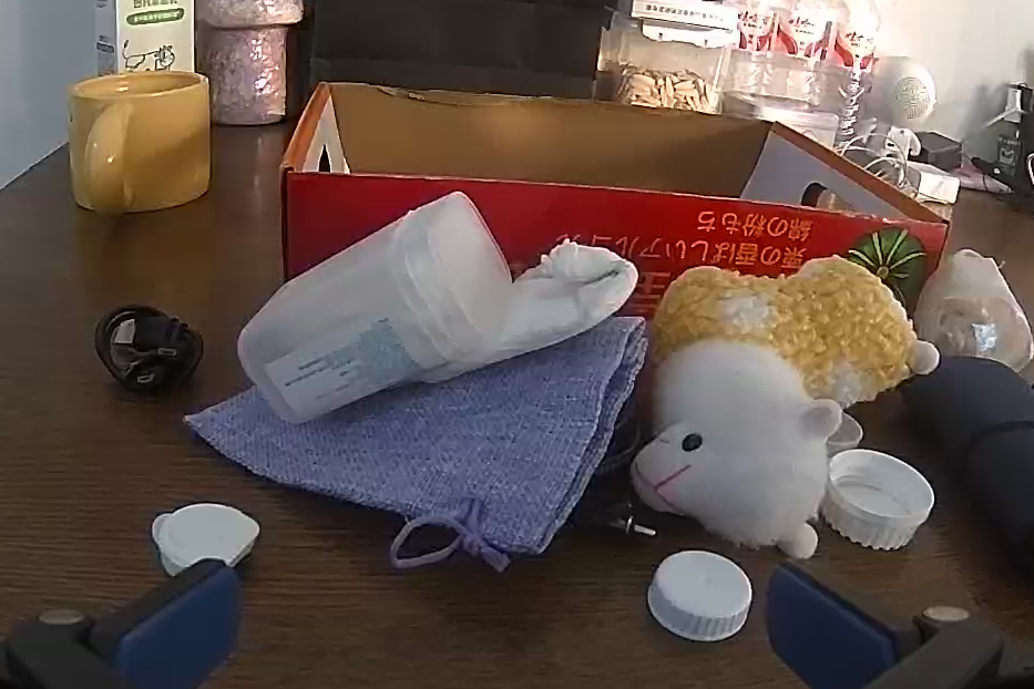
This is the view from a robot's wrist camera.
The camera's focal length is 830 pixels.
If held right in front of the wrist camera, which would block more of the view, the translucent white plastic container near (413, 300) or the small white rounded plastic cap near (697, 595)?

the translucent white plastic container

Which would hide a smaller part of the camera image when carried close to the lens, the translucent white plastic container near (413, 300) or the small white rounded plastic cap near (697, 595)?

the small white rounded plastic cap

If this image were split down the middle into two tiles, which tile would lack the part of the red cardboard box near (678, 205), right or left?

left

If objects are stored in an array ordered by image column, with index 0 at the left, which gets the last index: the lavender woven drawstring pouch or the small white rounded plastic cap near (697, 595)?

the small white rounded plastic cap

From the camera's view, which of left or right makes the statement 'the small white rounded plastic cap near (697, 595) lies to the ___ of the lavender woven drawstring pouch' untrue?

left

